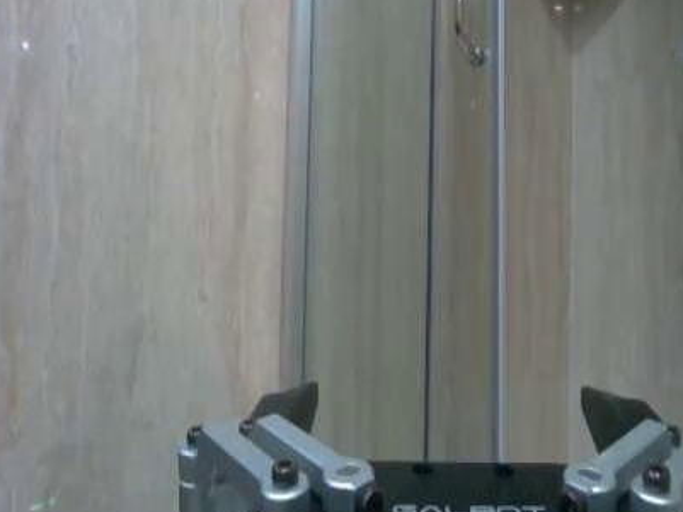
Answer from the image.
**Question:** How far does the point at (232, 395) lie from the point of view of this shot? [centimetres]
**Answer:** 99.3

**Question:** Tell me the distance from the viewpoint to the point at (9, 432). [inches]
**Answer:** 33.3

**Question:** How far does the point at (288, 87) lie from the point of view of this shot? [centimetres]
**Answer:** 103.9

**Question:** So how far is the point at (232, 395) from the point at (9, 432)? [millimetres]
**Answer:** 307

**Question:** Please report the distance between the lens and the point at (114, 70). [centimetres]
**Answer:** 90.2

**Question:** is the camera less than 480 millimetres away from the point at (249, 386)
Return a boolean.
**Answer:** false

